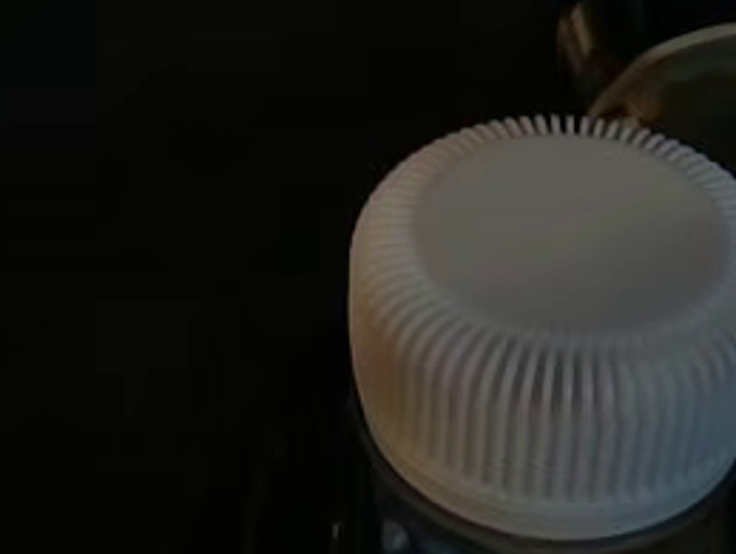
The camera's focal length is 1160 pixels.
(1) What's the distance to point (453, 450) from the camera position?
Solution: approx. 7.2 cm
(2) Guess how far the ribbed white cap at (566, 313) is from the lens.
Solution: approx. 7.1 cm
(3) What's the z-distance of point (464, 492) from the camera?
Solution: approx. 7.2 cm
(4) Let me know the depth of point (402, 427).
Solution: approx. 7.4 cm
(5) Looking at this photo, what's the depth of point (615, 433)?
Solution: approx. 7.0 cm
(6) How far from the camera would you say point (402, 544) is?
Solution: approx. 7.9 cm
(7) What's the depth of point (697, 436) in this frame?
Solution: approx. 7.1 cm
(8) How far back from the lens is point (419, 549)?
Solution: approx. 7.8 cm
